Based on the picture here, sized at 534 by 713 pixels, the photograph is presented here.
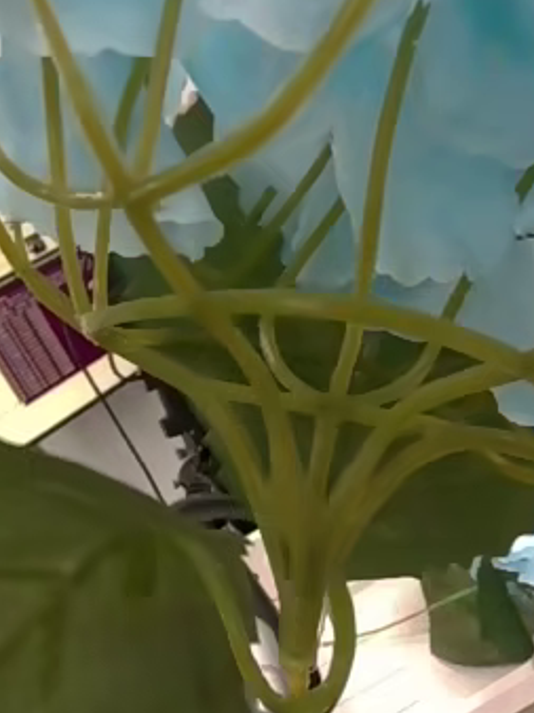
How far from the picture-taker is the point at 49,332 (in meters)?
1.995

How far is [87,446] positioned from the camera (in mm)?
2242

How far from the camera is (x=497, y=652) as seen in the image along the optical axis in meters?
0.593

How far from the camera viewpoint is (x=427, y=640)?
0.664 meters

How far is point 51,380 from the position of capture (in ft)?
6.540

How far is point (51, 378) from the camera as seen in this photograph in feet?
6.540

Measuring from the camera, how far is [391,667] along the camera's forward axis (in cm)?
65.8

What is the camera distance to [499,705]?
0.530m
